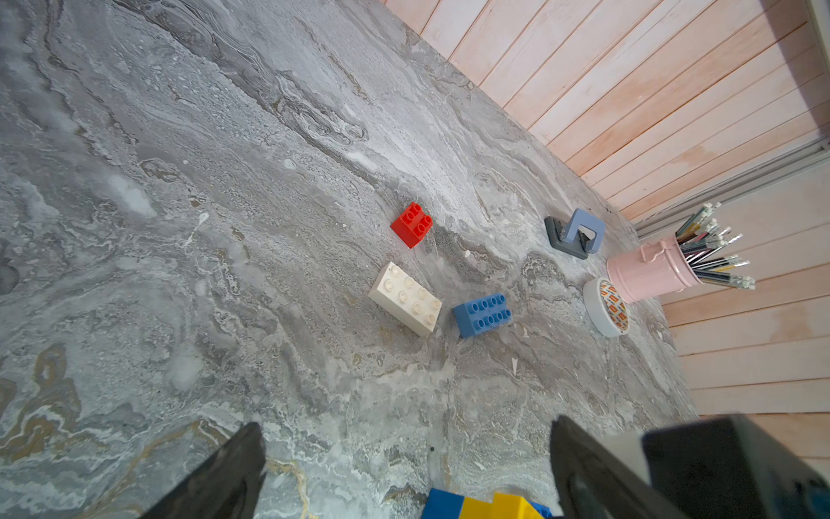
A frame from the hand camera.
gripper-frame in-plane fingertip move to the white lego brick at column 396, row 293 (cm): left by 1.0 / down by 4.6
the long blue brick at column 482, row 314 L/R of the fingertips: right
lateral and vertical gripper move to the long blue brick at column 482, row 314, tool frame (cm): right by 7.8 / down by 9.1
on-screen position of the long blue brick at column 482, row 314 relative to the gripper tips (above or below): above
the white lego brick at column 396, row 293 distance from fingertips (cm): 16.1
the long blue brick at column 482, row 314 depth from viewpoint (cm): 30.3
